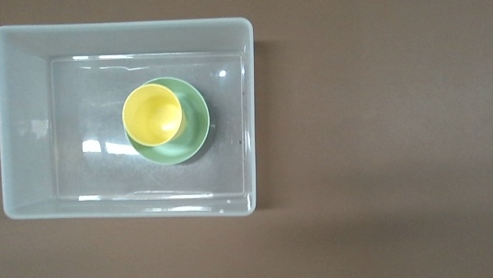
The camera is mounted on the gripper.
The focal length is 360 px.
Estimate the cup's real width, not how big it looks in the image.
Answer: 82 millimetres
